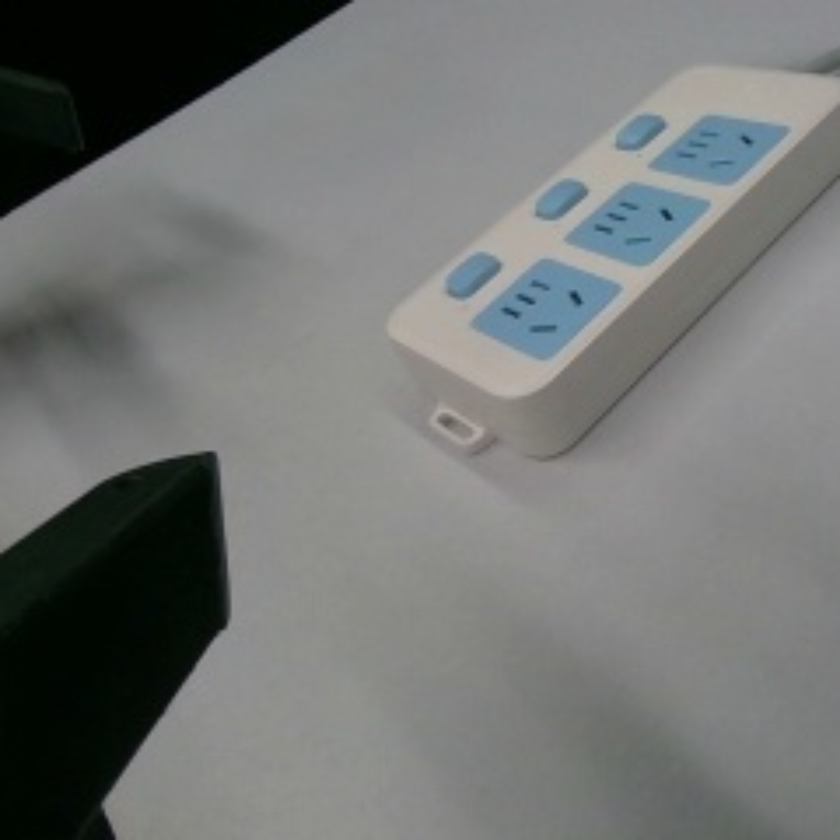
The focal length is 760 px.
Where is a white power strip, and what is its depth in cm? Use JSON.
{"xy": [530, 334], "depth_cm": 21.5}
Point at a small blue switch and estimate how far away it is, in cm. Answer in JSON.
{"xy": [477, 271], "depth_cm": 24.0}
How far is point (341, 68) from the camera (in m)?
0.496
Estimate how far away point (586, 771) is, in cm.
16.3
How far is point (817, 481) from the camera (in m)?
0.190
